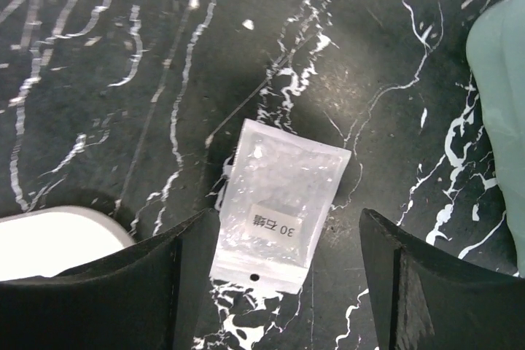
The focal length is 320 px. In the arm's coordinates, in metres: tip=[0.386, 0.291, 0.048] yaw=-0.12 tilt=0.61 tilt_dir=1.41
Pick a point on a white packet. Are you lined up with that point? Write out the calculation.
White packet: pixel (286, 173)
Where the gripper would land if lowered straight down: (287, 195)
Offset right in the picture ≈ -0.001 m
Offset up in the picture ≈ 0.013 m
Picture right, in the arm's axes = (cos(yaw), sin(yaw)) = (cos(-0.12), sin(-0.12)) = (0.993, -0.120)
Picture up, in the arm's axes = (-sin(yaw), cos(yaw)) = (0.120, 0.993)
Move = offset right × picture right + offset up × picture up = -0.001 × (0.993, -0.120) + 0.013 × (0.120, 0.993) = (0.001, 0.013) m
Goal = tip + move = (0.386, 0.291) + (0.001, 0.013) = (0.387, 0.304) m
Length of the move = √(0.001² + 0.013²) = 0.013 m
Lined up (within 0.02 m)? 0.013 < 0.02, so yes
